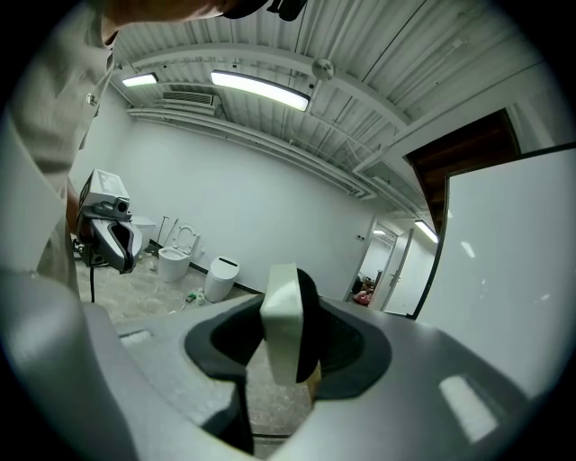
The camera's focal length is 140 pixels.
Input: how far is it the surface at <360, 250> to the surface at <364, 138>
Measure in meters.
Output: 2.09
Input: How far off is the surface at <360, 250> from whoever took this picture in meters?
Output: 2.63
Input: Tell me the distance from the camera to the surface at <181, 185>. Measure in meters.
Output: 2.14
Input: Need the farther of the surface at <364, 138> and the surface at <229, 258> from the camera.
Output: surface at <229, 258>
